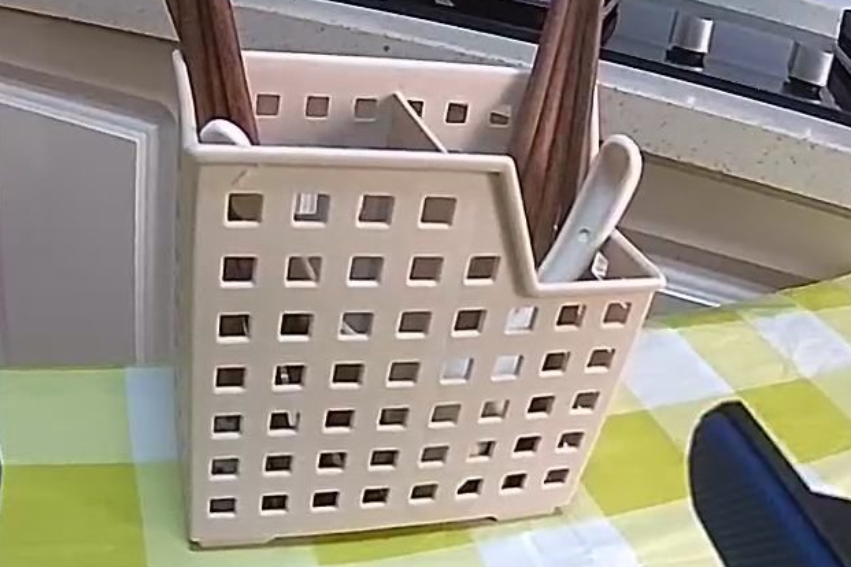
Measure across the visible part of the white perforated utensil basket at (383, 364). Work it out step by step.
Physical size ≈ 16.1 cm
Edges: (417, 61), (424, 523)
Size in the image = √((424 − 417)² + (523 − 61)²) = 462 px
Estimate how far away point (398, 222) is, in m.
0.220
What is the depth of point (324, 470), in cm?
25.7
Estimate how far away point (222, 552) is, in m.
0.263
